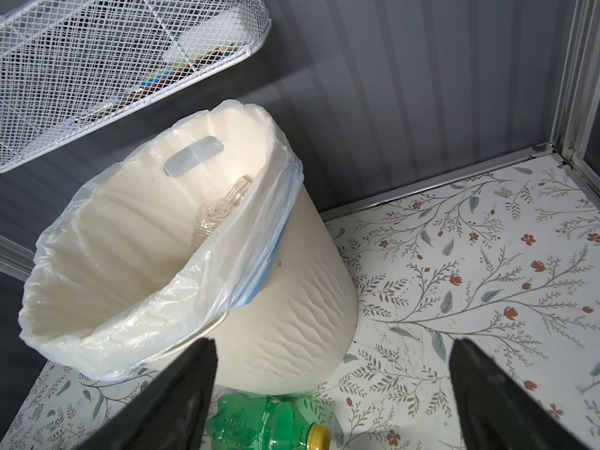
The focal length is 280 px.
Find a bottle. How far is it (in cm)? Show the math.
Location: (212, 213)
Edge pixels: (192, 234), (246, 177)
Span in pixels = √((246 - 192)² + (234 - 177)²) = 79 px
Physical span ≈ 11.8 cm
Distance from the camera = focal length · physical span / span in pixels = 280 · 11.8 / 79 = 41.8 cm
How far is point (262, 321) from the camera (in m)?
0.251
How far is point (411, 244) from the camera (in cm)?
47.2
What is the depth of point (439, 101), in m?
0.457
